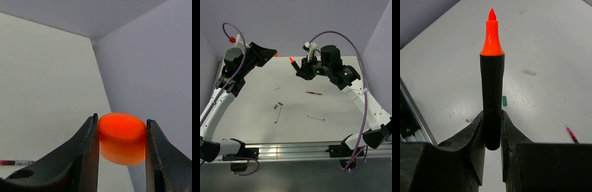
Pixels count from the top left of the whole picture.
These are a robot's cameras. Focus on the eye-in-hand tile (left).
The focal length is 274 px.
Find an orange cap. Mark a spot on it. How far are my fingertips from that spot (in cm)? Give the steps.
Where the fingertips would meet: pixel (125, 124), depth ≈ 14.9 cm
Orange cap: pixel (121, 137), depth ≈ 13.3 cm
Forward = object depth - fingertip depth = 13.3 - 14.9 = -1.6 cm
Right of the fingertips ≈ -0.1 cm
Down from the fingertips ≈ 0.5 cm
Total distance = √(forward² + right² + down²) = √((-1.6)² + (-0.1)² + 0.5²) = 1.7 cm
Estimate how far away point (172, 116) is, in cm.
84.7
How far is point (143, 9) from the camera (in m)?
0.873
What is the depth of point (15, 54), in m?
0.652
